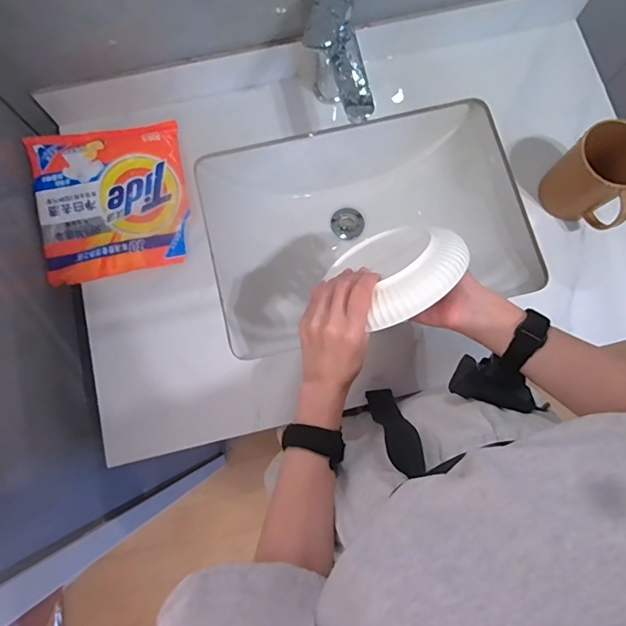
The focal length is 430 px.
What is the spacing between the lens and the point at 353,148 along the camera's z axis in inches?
28.97

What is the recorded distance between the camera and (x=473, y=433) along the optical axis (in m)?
0.39

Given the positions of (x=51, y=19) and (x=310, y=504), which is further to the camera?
(x=51, y=19)

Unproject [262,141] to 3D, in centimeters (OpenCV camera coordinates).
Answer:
(-7.6, -25.6, 64.6)

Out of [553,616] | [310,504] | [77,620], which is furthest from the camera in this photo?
[77,620]

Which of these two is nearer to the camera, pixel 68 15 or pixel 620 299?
pixel 68 15

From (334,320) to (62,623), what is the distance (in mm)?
1448

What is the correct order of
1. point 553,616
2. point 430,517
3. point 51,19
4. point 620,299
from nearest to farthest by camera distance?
point 553,616, point 430,517, point 51,19, point 620,299

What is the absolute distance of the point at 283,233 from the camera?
80.3 cm

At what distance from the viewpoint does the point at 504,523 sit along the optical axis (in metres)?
0.23

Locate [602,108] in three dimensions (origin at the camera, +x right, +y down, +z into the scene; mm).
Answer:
(456, -323, 683)

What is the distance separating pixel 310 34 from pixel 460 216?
384 millimetres

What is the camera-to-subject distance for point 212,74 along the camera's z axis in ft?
2.17

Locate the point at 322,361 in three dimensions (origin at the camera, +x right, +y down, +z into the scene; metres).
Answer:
(0.010, 0.048, 0.431)

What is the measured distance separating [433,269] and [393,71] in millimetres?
419

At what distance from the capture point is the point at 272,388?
554mm

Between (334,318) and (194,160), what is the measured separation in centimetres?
37.2

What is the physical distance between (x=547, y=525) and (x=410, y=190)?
63.5 centimetres

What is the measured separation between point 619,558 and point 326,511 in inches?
9.68

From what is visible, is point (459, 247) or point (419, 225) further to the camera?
point (419, 225)

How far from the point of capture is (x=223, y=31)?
1.877 feet

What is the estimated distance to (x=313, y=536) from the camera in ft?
1.20

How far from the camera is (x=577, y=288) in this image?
1.971ft
